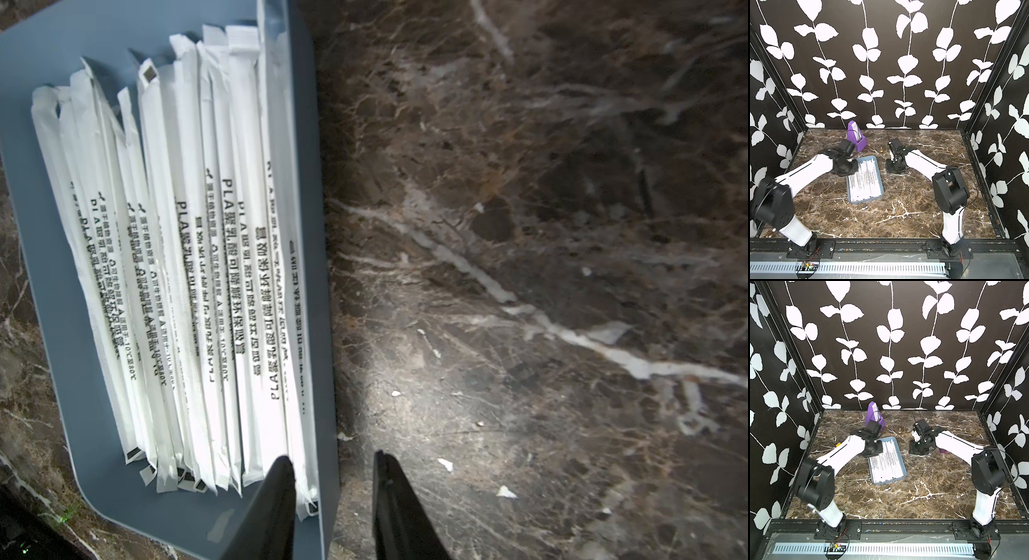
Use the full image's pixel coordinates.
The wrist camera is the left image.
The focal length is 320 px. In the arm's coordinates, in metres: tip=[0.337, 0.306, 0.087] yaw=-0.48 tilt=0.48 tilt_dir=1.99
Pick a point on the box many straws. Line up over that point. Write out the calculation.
Box many straws: pixel (188, 271)
Going straight down, the gripper lands at: (387, 369)
Error right in the picture ≈ -0.117 m
Error up in the picture ≈ 0.043 m
Picture right, in the arm's axes = (cos(yaw), sin(yaw)) = (cos(-0.48), sin(-0.48)) = (0.887, -0.462)
Picture up, in the arm's axes = (-sin(yaw), cos(yaw)) = (0.462, 0.887)
Move = error right · picture right + error up · picture up = -0.117 · (0.887, -0.462) + 0.043 · (0.462, 0.887) = (-0.084, 0.092) m
Goal = tip + move = (0.337, 0.306) + (-0.084, 0.092) = (0.253, 0.398) m
Length of the move = √((-0.084)² + 0.092²) = 0.125 m
Lined up before the move (within 0.02 m)? 0.125 ≥ 0.02, so no
